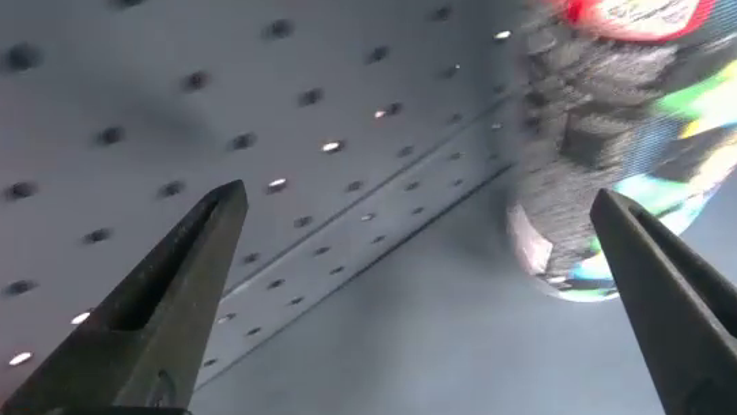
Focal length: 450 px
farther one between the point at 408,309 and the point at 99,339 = point at 408,309
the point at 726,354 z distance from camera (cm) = 7
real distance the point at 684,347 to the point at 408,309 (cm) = 15
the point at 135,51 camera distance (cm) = 11
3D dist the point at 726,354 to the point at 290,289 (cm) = 17
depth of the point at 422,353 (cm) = 21
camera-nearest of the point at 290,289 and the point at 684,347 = point at 684,347
